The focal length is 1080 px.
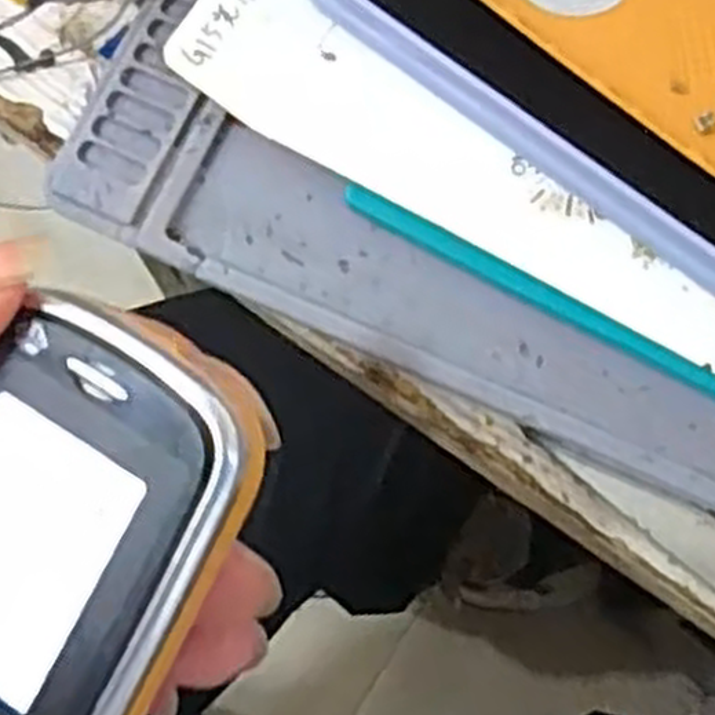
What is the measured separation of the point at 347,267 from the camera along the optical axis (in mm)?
236

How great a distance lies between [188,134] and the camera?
0.785ft

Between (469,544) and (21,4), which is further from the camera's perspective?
(469,544)

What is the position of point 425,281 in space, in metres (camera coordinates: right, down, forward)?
(0.015, -0.017, 0.234)

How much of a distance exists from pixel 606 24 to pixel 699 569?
4.65 inches

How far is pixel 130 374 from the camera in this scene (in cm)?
16.2

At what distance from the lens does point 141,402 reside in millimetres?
160

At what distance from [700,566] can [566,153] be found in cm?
9.0

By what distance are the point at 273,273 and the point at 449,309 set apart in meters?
0.04

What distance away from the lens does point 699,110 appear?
22.6cm

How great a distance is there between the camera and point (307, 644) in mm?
912

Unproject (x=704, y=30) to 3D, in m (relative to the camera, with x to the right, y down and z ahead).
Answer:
(0.077, -0.073, 0.228)

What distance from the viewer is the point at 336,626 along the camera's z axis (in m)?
0.92

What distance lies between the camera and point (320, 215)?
238 mm

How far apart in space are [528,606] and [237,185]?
2.310 ft

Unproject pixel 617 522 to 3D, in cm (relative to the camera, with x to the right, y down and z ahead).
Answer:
(5.5, 3.4, 23.0)

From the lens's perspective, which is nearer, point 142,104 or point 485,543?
point 142,104

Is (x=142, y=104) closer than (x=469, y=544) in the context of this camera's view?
Yes

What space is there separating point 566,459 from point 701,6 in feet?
0.34

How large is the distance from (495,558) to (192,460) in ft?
2.09

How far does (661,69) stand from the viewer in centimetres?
22.7
